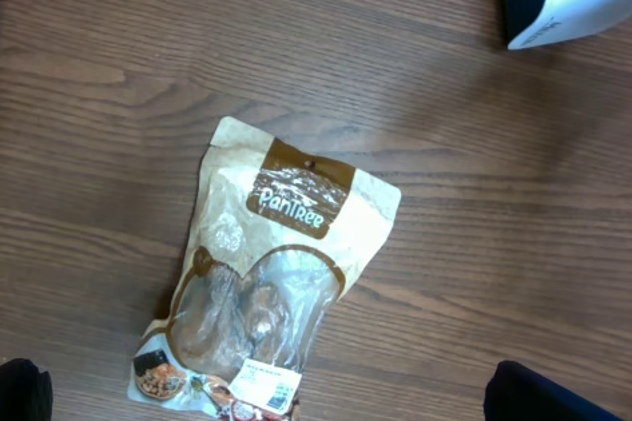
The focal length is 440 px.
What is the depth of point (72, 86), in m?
0.330
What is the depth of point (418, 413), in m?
0.379
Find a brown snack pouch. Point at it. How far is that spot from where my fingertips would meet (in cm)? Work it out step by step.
Where the fingertips would meet: pixel (248, 385), depth ~ 9.5 cm
Brown snack pouch: pixel (294, 211), depth ~ 33.3 cm
Ahead = object depth - fingertip depth = 33.3 - 9.5 = 23.8 cm
Right of the fingertips ~ 3.3 cm
Down from the fingertips ~ -4.9 cm
Total distance = sqrt(ahead**2 + right**2 + down**2) = sqrt(23.8**2 + 3.3**2 + (-4.9)**2) = 24.5 cm
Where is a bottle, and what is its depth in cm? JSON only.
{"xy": [552, 16], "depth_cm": 29.6}
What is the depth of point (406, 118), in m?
0.352
